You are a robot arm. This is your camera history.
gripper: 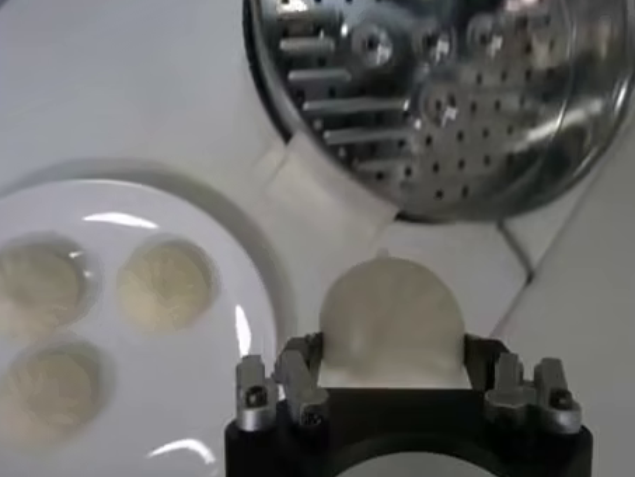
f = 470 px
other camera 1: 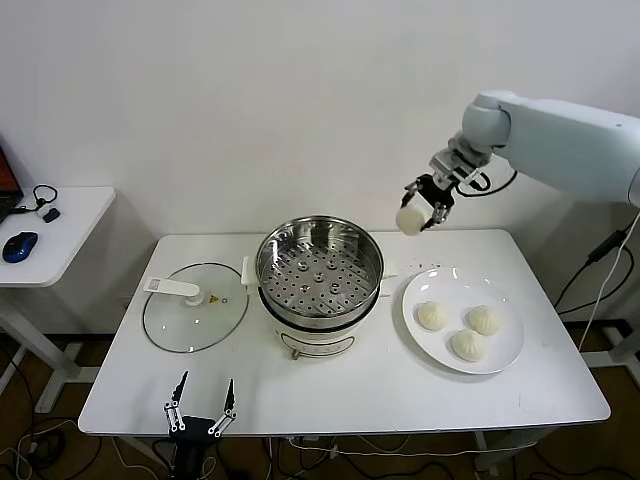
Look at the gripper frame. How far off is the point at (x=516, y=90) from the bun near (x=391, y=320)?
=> About 272 millimetres
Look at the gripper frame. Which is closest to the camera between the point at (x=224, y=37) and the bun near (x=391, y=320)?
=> The bun near (x=391, y=320)
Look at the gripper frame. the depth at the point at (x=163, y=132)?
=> About 477 millimetres
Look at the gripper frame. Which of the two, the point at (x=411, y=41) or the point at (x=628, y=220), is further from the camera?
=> The point at (x=628, y=220)
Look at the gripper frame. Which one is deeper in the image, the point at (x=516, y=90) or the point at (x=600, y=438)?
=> The point at (x=600, y=438)
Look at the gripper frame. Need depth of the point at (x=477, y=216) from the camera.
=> About 313 millimetres
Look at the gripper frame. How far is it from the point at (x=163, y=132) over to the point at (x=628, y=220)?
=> About 588 millimetres
